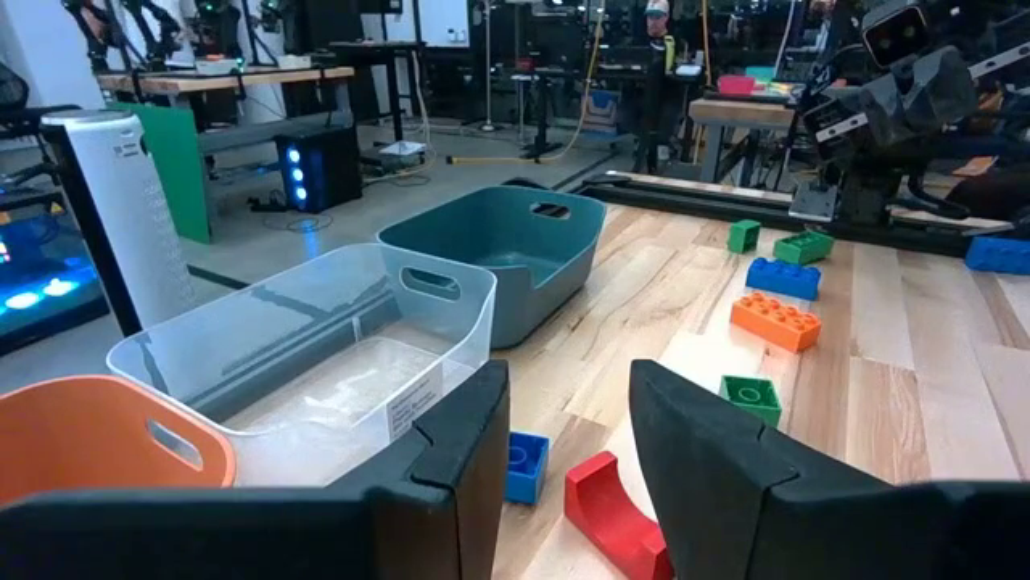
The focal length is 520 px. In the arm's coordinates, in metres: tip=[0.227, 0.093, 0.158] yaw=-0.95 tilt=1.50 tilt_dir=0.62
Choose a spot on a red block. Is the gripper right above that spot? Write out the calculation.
Red block: pixel (602, 513)
Spot straight below the gripper: below the image
Error right in the image ~ 0.032 m
Error up in the image ~ 0.103 m
Image right, in the arm's axes = (cos(yaw), sin(yaw)) = (cos(-0.95), sin(-0.95)) = (0.582, -0.813)
Image up, in the arm's axes = (-sin(yaw), cos(yaw)) = (0.813, 0.582)
Move = error right * image right + error up * image up = 0.032 * (0.582, -0.813) + 0.103 * (0.813, 0.582) = (0.102, 0.034) m
New position = tip + move = (0.227, 0.093) + (0.102, 0.034) = (0.329, 0.127) m
Distance to move = sqrt(0.102**2 + 0.034**2) = 0.108 m
Lined up (within 0.02 m)? 0.108 >= 0.02, so no
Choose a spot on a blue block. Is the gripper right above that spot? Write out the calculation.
Blue block: pixel (778, 276)
Spot straight below the gripper: below the image
Error right in the image ~ 0.228 m
Error up in the image ~ 0.353 m
Image right, in the arm's axes = (cos(yaw), sin(yaw)) = (cos(-0.95), sin(-0.95)) = (0.582, -0.813)
Image up, in the arm's axes = (-sin(yaw), cos(yaw)) = (0.813, 0.582)
Move = error right * image right + error up * image up = 0.228 * (0.582, -0.813) + 0.353 * (0.813, 0.582) = (0.420, 0.020) m
New position = tip + move = (0.227, 0.093) + (0.420, 0.020) = (0.647, 0.113) m
Distance to move = sqrt(0.420**2 + 0.020**2) = 0.420 m
Lined up (within 0.02 m)? 0.420 >= 0.02, so no
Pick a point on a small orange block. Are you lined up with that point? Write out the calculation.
Small orange block: pixel (789, 327)
Spot straight below the gripper: below the image
Error right in the image ~ 0.196 m
Error up in the image ~ 0.262 m
Image right, in the arm's axes = (cos(yaw), sin(yaw)) = (cos(-0.95), sin(-0.95)) = (0.582, -0.813)
Image up, in the arm's axes = (-sin(yaw), cos(yaw)) = (0.813, 0.582)
Move = error right * image right + error up * image up = 0.196 * (0.582, -0.813) + 0.262 * (0.813, 0.582) = (0.327, -0.007) m
New position = tip + move = (0.227, 0.093) + (0.327, -0.007) = (0.554, 0.086) m
Distance to move = sqrt(0.327**2 + (-0.007)**2) = 0.327 m
Lined up (within 0.02 m)? 0.327 >= 0.02, so no
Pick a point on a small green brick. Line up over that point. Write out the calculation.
Small green brick: pixel (749, 393)
Spot straight below the gripper: below the image
Error right in the image ~ 0.138 m
Error up in the image ~ 0.189 m
Image right, in the arm's axes = (cos(yaw), sin(yaw)) = (cos(-0.95), sin(-0.95)) = (0.582, -0.813)
Image up, in the arm's axes = (-sin(yaw), cos(yaw)) = (0.813, 0.582)
Move = error right * image right + error up * image up = 0.138 * (0.582, -0.813) + 0.189 * (0.813, 0.582) = (0.234, -0.002) m
New position = tip + move = (0.227, 0.093) + (0.234, -0.002) = (0.461, 0.091) m
Distance to move = sqrt(0.234**2 + (-0.002)**2) = 0.234 m
Lined up already (within 0.02 m)? 0.234 >= 0.02, so no
